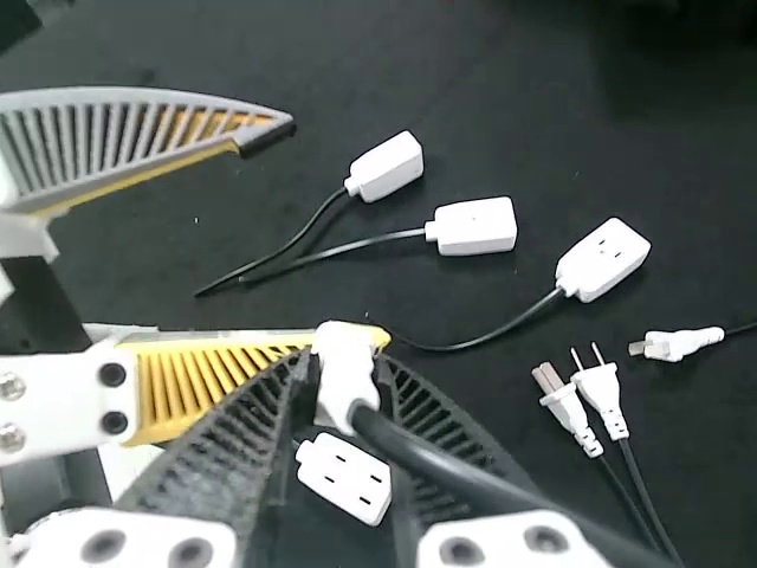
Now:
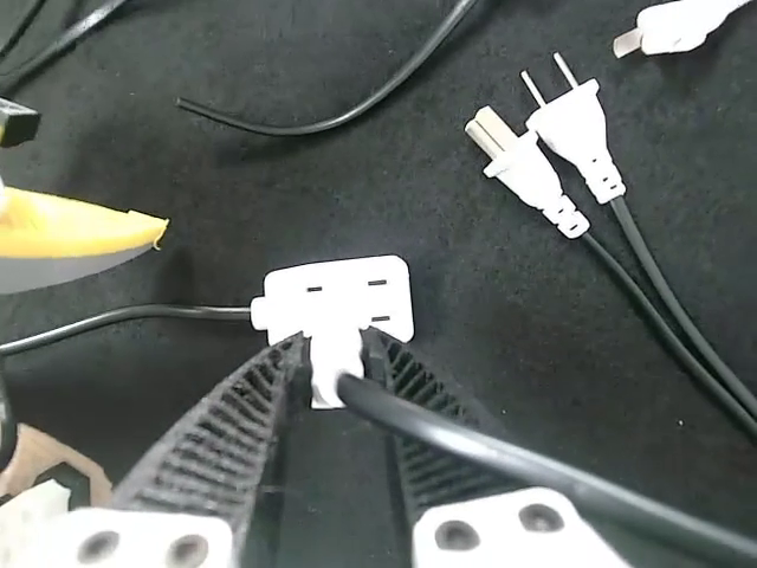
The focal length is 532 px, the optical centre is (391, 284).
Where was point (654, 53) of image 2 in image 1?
[652, 358]
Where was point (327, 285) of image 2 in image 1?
hidden
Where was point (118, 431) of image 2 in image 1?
hidden
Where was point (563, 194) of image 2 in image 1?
[588, 427]
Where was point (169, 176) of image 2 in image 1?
hidden
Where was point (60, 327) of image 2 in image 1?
hidden
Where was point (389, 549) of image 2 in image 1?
out of view
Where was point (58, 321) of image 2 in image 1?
hidden
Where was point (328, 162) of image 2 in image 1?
[443, 369]
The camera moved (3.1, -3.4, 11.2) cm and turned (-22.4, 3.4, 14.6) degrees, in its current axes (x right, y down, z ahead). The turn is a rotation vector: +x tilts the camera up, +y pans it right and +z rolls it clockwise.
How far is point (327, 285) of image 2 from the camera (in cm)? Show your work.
Match in image 1: hidden, so can't triangulate
Estimated depth: about 16.3 cm
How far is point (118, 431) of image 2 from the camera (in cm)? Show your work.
Match in image 1: hidden, so can't triangulate
Estimated depth: about 19.7 cm
